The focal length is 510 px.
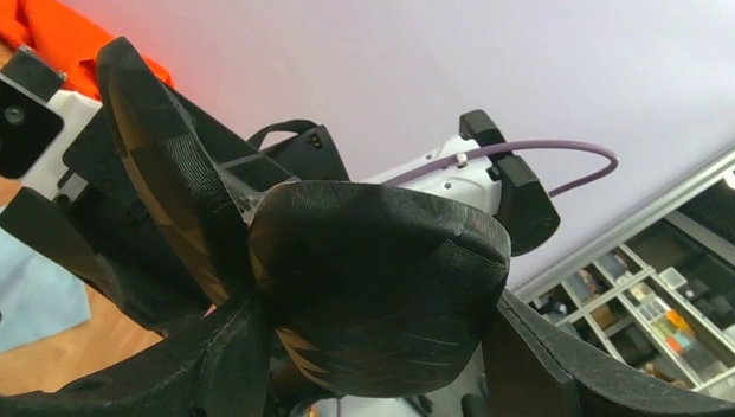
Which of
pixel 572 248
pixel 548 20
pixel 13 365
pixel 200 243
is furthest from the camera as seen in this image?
pixel 572 248

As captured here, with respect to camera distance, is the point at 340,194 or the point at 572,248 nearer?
the point at 340,194

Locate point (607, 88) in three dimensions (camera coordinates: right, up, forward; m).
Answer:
(0.388, 0.194, 0.812)

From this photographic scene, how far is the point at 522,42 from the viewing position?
0.792 metres

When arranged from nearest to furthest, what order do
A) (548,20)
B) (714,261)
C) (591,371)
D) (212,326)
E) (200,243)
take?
(591,371) < (212,326) < (200,243) < (548,20) < (714,261)

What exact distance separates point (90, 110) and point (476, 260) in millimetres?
244

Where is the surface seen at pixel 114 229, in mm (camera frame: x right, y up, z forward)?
(-125, -10, 255)

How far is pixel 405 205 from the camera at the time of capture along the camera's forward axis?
0.106 metres

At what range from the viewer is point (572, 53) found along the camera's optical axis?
2.608 ft

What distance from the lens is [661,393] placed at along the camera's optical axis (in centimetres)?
6.6

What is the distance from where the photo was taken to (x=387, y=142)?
853mm

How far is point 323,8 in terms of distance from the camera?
0.784m

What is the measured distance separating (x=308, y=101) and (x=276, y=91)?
0.052 metres

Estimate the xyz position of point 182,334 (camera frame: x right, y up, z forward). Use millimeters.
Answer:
(-35, -24, 99)

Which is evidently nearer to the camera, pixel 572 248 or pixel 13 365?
pixel 13 365

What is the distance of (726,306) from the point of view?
4011 mm

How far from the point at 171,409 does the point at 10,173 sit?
0.247m

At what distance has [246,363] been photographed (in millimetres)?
101

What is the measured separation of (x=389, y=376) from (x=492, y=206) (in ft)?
1.029

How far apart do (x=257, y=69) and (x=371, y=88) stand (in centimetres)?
18.1

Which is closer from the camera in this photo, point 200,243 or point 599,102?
point 200,243

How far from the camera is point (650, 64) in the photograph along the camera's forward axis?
0.797m

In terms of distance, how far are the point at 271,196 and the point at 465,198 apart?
31.2 cm
